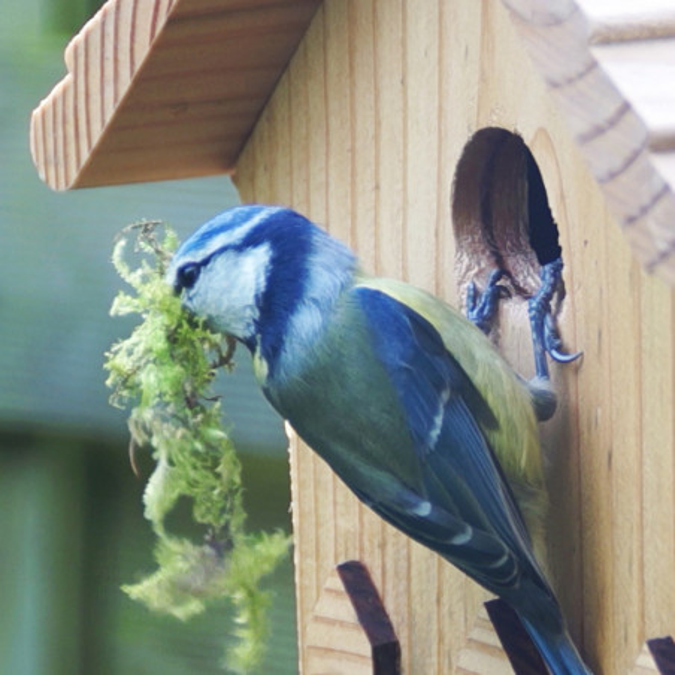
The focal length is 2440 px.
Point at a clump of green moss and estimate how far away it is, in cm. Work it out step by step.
Pixel: (185, 450)
Edges: (132, 226), (239, 669)
Apparent span = sqrt((239 - 132)^2 + (669 - 226)^2) = 456 px
True span ≈ 8.1 cm
Distance = focal length * true span / apparent span = 2440 * 8.1 / 456 = 43.3 cm
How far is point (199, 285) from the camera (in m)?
0.42
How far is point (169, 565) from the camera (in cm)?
44.7
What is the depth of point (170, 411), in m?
0.43
